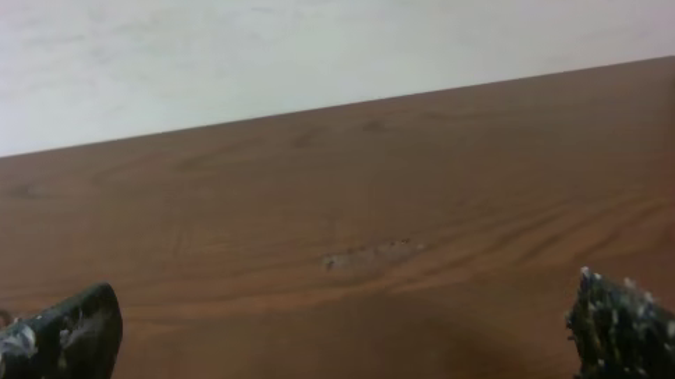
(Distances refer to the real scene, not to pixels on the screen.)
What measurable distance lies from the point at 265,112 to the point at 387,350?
0.39m

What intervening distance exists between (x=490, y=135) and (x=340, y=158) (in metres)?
0.17

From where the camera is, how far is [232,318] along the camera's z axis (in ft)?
1.06

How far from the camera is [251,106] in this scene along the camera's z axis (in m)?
0.59

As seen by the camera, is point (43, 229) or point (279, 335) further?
point (43, 229)

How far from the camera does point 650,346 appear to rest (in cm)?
7.3

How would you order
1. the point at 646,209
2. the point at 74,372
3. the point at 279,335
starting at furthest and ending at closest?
the point at 646,209 > the point at 279,335 > the point at 74,372

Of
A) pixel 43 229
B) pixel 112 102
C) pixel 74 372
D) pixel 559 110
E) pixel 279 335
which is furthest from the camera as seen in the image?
pixel 112 102

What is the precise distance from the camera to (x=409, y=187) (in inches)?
17.12

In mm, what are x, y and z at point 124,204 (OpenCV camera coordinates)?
(-219, 15, 465)

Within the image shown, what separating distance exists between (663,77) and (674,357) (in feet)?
2.12

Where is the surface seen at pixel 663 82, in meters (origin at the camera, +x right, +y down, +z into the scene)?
(0.411, -0.135, 0.560)

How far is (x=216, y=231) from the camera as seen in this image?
0.41 meters

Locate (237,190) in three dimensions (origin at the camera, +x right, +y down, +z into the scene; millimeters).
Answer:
(-102, 0, 464)

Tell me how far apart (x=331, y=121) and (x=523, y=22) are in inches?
10.99

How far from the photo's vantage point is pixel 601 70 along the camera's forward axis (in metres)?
0.62

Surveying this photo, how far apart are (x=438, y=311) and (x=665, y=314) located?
24.1 centimetres

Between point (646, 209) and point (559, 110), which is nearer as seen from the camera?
point (646, 209)

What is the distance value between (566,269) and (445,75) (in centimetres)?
34.5

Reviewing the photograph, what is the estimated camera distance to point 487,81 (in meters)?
0.61

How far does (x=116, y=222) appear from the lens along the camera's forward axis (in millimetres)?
440

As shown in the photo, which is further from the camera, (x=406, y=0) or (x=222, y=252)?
(x=406, y=0)

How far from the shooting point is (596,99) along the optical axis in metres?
0.54
